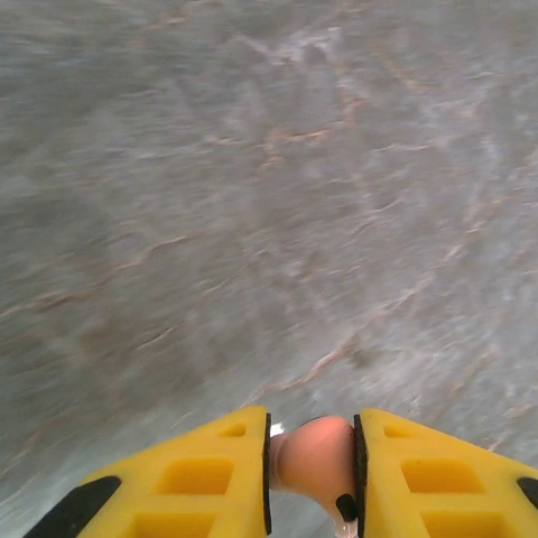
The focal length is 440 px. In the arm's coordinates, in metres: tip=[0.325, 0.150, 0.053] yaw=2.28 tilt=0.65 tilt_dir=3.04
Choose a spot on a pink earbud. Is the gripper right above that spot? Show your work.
Pink earbud: pixel (318, 448)
Spot straight below the gripper: (318, 430)
Offset right in the image ~ -0.003 m
Offset up in the image ~ -0.002 m
Image right, in the arm's axes = (cos(yaw), sin(yaw)) = (cos(2.28), sin(2.28)) = (-0.651, 0.759)
Image up, in the arm's axes = (-sin(yaw), cos(yaw)) = (-0.759, -0.651)
Move = offset right * image right + offset up * image up = -0.003 * (-0.651, 0.759) + (-0.002) * (-0.759, -0.651) = (0.003, -0.001) m
New position = tip + move = (0.325, 0.150) + (0.003, -0.001) = (0.328, 0.149) m
Length of the move = sqrt(0.003**2 + (-0.001)**2) = 0.003 m
Lined up (within 0.02 m)? 0.003 < 0.02, so yes
